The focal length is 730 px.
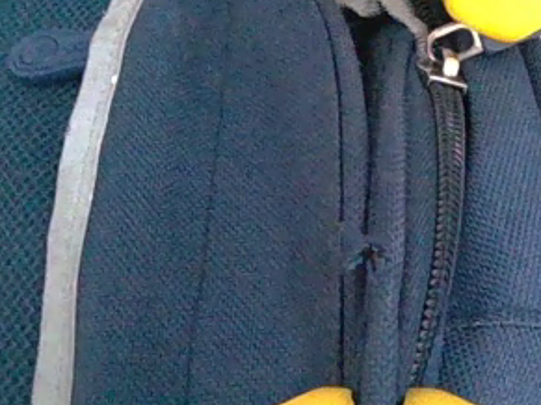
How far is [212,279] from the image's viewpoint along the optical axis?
0.135 meters

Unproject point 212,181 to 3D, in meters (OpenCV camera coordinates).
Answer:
(-0.011, -0.004, 0.146)

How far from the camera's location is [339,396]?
88 millimetres

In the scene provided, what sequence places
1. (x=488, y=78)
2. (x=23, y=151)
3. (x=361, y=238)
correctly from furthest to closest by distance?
1. (x=23, y=151)
2. (x=488, y=78)
3. (x=361, y=238)

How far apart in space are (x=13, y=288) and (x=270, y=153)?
2.23 inches

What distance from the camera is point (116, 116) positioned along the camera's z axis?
15.8cm

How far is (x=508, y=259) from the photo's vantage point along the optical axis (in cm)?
11.4

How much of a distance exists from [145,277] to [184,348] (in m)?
0.017

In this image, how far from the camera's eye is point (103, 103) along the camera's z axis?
0.159 meters

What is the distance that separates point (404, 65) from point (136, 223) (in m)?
0.060

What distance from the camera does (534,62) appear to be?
0.483 ft

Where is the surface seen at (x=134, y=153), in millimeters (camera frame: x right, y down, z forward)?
(-27, -10, 153)

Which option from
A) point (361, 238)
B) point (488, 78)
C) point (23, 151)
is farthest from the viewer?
point (23, 151)

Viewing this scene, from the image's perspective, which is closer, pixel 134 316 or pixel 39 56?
pixel 134 316

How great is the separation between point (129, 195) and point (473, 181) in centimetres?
6.7

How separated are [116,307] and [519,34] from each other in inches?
3.56

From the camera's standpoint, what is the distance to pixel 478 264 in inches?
4.52

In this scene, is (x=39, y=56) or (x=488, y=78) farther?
(x=39, y=56)

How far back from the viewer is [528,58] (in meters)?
0.148

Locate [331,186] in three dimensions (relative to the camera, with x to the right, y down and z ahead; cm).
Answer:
(1.1, -0.3, 13.0)

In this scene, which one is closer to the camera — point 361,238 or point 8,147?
point 361,238

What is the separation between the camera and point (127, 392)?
5.20 inches

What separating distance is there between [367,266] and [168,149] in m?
0.057
